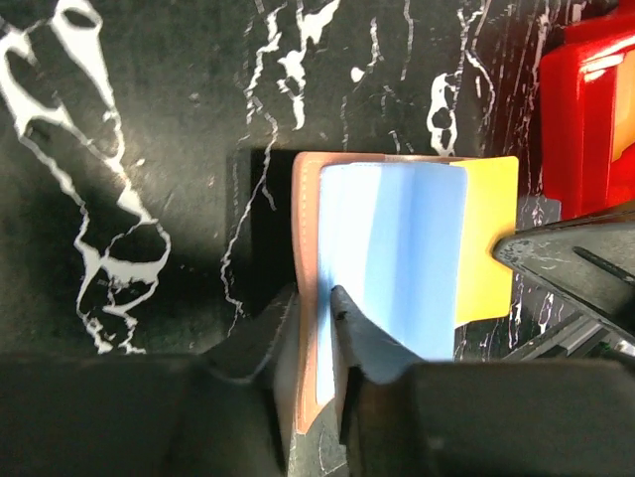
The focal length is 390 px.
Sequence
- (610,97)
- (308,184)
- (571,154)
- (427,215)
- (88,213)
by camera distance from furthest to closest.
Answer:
(571,154), (610,97), (427,215), (308,184), (88,213)

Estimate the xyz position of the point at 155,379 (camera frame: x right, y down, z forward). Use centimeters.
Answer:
(-1.4, 1.2, 3.3)

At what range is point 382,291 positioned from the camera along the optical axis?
16.8 cm

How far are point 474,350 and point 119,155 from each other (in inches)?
10.21

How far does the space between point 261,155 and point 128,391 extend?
0.114m

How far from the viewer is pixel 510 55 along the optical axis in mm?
222

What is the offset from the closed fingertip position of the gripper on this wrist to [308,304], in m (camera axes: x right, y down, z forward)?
(-0.002, 0.003, -0.009)

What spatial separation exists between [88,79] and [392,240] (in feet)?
0.393

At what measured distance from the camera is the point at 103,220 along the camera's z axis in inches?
4.37

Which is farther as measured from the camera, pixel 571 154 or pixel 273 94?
pixel 571 154

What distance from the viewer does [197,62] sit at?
0.386 ft

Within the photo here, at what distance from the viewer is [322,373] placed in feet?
0.505

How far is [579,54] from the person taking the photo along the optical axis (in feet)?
0.673

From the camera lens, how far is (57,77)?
0.319 ft

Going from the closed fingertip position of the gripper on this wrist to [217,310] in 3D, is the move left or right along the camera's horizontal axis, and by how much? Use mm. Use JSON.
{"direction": "left", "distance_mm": 35}

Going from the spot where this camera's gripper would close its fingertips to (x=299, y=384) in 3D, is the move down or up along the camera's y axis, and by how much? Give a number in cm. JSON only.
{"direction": "down", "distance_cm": 2.9}

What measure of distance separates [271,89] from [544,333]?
35.0 cm

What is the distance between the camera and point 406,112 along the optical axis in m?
0.179

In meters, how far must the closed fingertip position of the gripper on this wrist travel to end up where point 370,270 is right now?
0.027

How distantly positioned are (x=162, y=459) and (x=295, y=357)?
84 mm

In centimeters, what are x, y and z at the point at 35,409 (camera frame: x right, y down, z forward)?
(-2.3, 1.4, 3.1)

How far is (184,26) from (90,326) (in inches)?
3.67

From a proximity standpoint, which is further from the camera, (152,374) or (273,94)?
(273,94)

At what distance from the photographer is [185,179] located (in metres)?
0.123

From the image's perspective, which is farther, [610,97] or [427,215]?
[610,97]

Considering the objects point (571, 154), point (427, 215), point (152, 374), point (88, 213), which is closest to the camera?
point (152, 374)

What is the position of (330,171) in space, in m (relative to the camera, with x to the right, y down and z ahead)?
(0.004, -0.025, 0.139)
